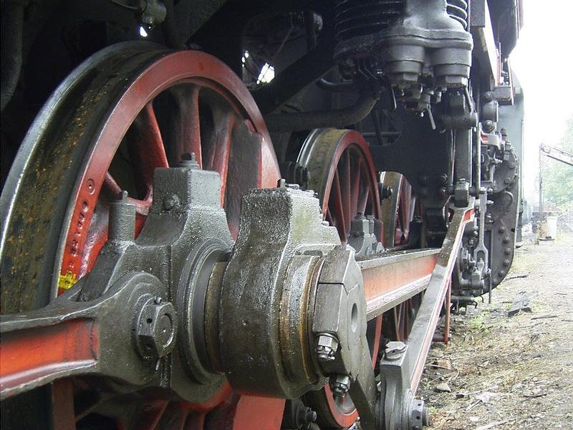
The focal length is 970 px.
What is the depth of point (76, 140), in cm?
161.4
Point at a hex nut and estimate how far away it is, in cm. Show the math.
Position in the image: (156, 329)
Opposite edges: (152, 357), (160, 300)
Span in pixels = sqrt((160 - 152)^2 + (357 - 300)^2) = 58 px
Actual span: about 9.0 cm
Distance = focal length * actual span / span in pixels = 970 * 9.0 / 58 = 150.5 cm
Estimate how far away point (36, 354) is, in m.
1.331
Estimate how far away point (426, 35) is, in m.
2.162
